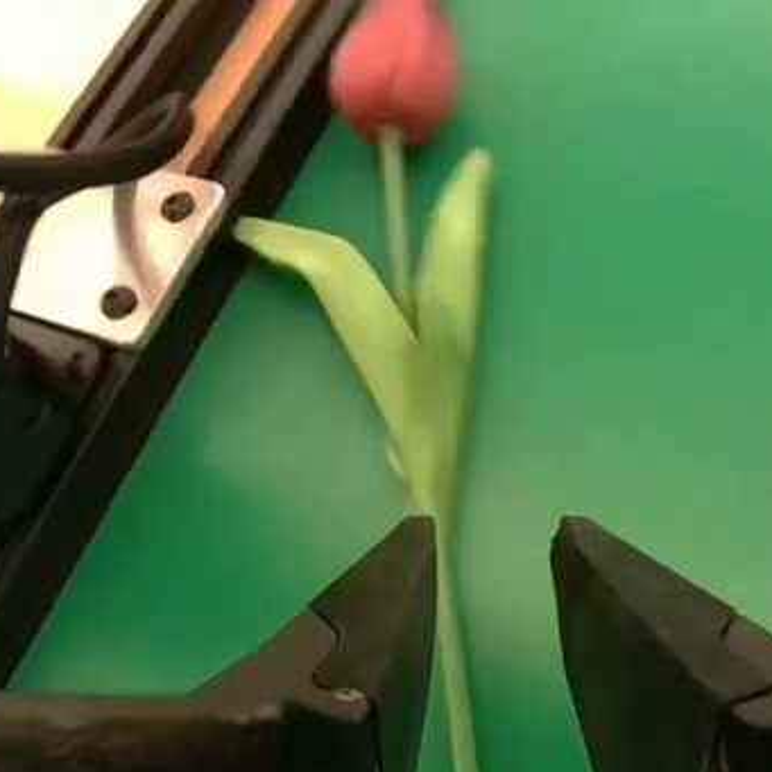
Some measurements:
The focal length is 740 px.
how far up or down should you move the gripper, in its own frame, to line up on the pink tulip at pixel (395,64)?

Up by 7.8 centimetres

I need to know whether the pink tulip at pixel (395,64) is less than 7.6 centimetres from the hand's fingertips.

No

